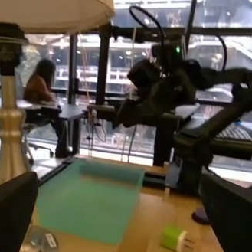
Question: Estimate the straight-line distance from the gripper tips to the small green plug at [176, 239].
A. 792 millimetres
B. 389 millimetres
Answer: B. 389 millimetres

